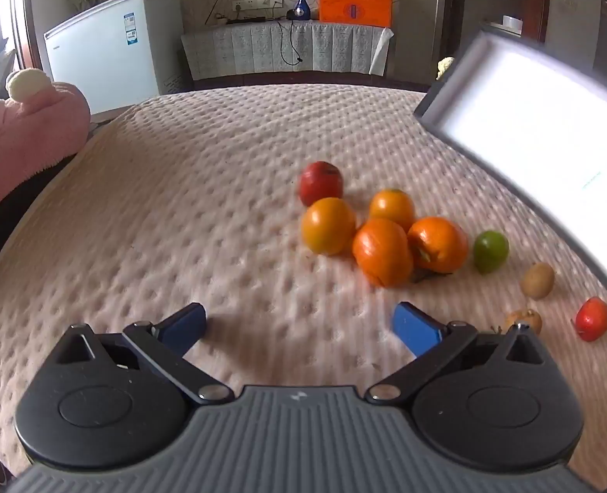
What is the distance between the surface at (148,89) and the surface at (159,110), measured point to point? Reply in plain English.
About 1.336 m, straight-line.
What's the depth to the surface at (345,365)? Reply in plain English.
That's 0.137 m.
Farther one, the surface at (391,113) or the surface at (148,89)? Reply in plain English.
The more distant is the surface at (148,89).
I'm trying to figure out how much farther back the surface at (159,110) is than the surface at (387,295). Any idea? Reply in plain English.
Something like 0.224 m.
Check: the surface at (500,342) nearer than 0.03 m to camera? Yes or no?
no
Depth to the surface at (73,288), please. Reply in plain English.
0.161 m from the camera.
